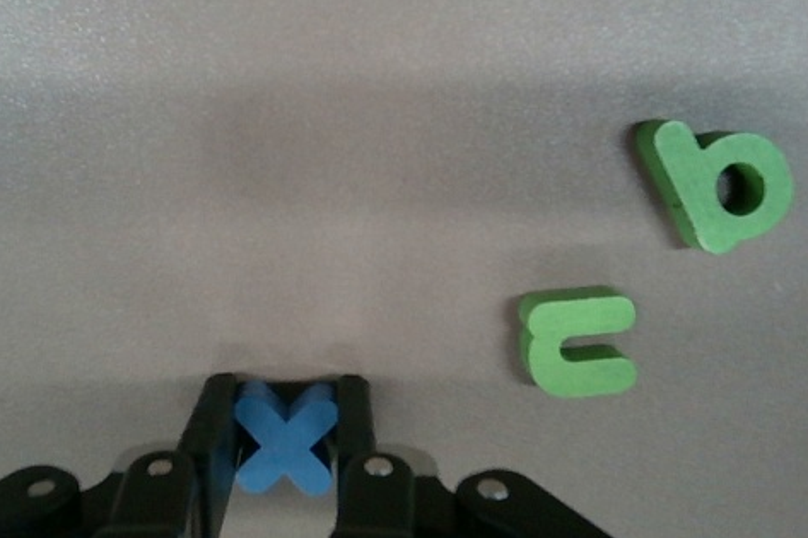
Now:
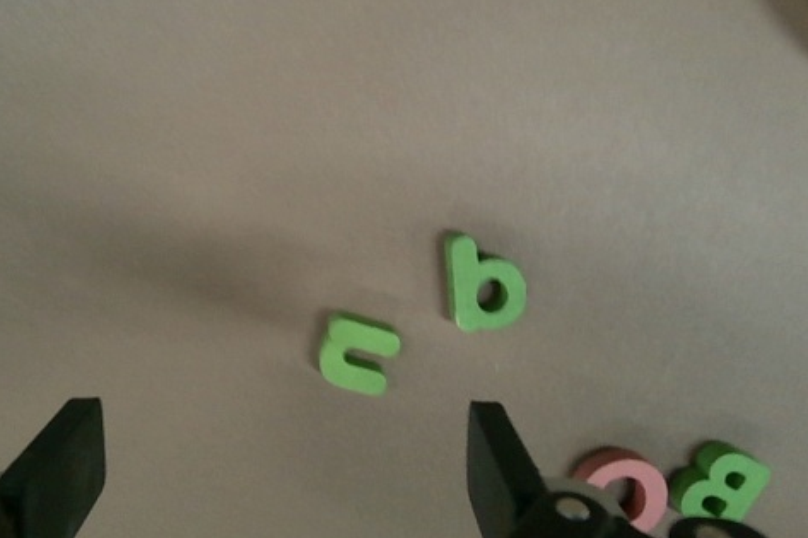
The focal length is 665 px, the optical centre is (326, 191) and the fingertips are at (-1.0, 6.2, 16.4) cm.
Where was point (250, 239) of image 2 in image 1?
[370, 245]
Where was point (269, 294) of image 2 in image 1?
[426, 309]
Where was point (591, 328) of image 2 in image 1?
out of view
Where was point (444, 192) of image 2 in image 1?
[612, 78]
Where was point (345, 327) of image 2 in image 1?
[547, 312]
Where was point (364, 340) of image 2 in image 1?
[580, 321]
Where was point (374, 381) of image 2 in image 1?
[617, 371]
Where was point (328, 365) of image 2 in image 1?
[543, 373]
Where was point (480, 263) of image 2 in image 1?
[706, 151]
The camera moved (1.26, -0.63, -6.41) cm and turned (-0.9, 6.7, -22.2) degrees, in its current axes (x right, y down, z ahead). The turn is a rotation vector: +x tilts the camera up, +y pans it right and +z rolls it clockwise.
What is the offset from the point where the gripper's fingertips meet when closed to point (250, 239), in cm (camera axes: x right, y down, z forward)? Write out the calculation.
Same point in image 1: (370, 245)
Lens distortion: small
With the camera's turn undone = (370, 245) rotated by (0.9, -6.7, 22.2) degrees = (272, 233)
Disparity in x = 272 - 250 = 22 px
Pixels from centre = 272 - 326 = -54 px
Depth = (focal length * move right - pixels from centre * move ahead) / disparity = (665 * 1.26 - (-54) * (-6.41)) / 22 = (837.9 - 346.14) / 22 = 491.76 / 22 = 22.4 cm
Right of the camera = (x - centre x) * depth / focal length = (250 - 326) * 22.4 / 665 = -2.6 cm
Down from the camera = (y - centre y) * depth / focal length = (239 - 191) * 22.4 / 665 = 1.6 cm
From the fingertips = (right, down, depth) - fingertips = (-2.6, 1.6, 22.4) - (-1.0, 6.2, 16.4) = (-1.6, -4.6, 6.0) cm
Between the fingers? no
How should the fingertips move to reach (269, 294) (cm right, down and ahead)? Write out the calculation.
Same point in image 1: (426, 309)
Lens distortion: small
With the camera's turn undone = (426, 309) rotated by (0.9, -6.7, 22.2) degrees = (300, 312)
Disparity in x = 300 - 269 = 31 px
Pixels from centre = 300 - 326 = -26 px
Depth = (focal length * move right - pixels from centre * move ahead) / disparity = (665 * 1.26 - (-26) * (-6.41)) / 31 = (837.9 - 166.66) / 31 = 671.24 / 31 = 21.7 cm
Right of the camera = (x - centre x) * depth / focal length = (269 - 326) * 21.7 / 665 = -1.9 cm
Down from the camera = (y - centre y) * depth / focal length = (294 - 191) * 21.7 / 665 = 3.4 cm
From the fingertips = (right, down, depth) - fingertips = (-1.9, 3.4, 21.7) - (-1.0, 6.2, 16.4) = (-0.9, -2.8, 5.3) cm
Between the fingers? no
